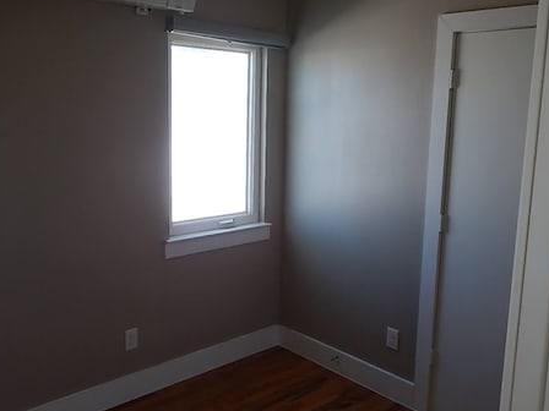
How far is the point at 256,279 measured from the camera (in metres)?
3.50

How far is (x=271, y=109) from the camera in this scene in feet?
11.1

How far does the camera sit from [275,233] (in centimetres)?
354

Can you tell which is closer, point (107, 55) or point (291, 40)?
point (107, 55)

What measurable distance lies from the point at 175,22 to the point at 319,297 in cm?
177

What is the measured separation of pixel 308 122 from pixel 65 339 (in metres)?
1.75

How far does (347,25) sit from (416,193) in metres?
0.99

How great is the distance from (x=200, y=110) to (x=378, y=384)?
180 cm

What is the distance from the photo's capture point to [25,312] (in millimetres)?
2545

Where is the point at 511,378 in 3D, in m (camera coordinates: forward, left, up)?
(0.89, -0.38, -0.27)

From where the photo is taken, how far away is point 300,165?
3.40m

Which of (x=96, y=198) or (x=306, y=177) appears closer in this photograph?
(x=96, y=198)

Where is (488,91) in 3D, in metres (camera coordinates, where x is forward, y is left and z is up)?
(2.47, -0.95, 0.51)

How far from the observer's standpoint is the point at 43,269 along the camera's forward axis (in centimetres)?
257

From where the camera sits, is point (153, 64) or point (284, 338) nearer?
point (153, 64)

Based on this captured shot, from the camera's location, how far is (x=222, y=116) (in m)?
3.22

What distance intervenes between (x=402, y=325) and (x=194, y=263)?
46.3 inches

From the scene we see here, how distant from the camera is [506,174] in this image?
2.44m

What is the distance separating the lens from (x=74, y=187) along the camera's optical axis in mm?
2599

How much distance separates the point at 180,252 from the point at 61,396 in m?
0.90

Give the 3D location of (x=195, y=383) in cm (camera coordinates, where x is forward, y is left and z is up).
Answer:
(318, 44, -100)
